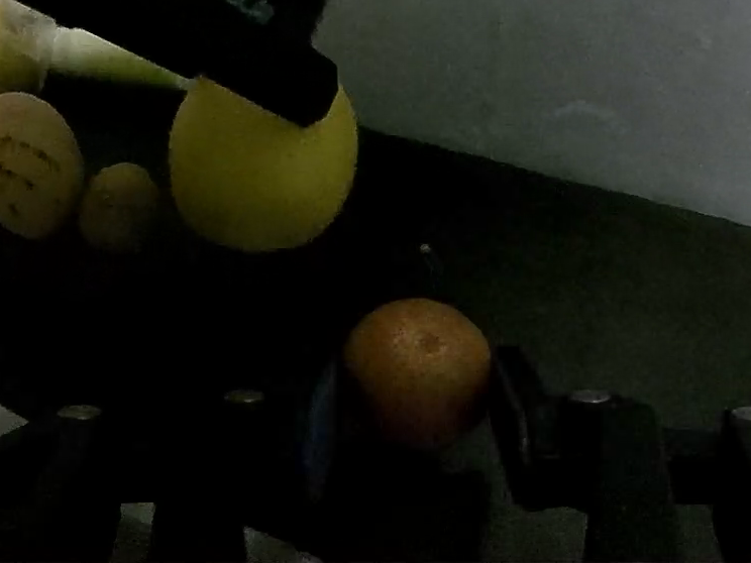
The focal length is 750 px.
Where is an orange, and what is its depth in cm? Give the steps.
Pixel: (421, 365)
Edges: (390, 302), (459, 435)
Size in pixels = √((459 − 390)² + (435 − 302)²) = 150 px
True size ≈ 2.9 cm
Distance = focal length × true size ÷ size in pixels = 750 × 2.9 ÷ 150 = 14.5 cm
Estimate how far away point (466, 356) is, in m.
0.138
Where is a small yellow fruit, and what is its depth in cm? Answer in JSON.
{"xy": [118, 202], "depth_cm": 22.0}
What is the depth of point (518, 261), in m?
0.233
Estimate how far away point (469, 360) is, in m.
0.137
